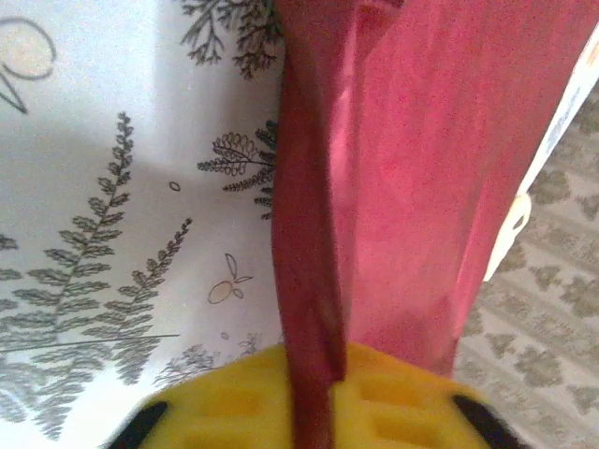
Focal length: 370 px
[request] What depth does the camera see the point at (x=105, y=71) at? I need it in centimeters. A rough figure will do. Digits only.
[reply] 6
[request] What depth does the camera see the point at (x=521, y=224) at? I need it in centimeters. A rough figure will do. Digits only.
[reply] 52
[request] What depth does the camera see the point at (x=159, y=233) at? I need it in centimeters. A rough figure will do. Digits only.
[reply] 8
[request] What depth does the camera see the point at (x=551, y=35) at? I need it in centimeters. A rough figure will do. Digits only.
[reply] 18
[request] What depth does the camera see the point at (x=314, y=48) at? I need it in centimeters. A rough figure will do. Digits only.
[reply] 7
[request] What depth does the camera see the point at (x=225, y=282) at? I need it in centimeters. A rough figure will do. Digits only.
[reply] 11
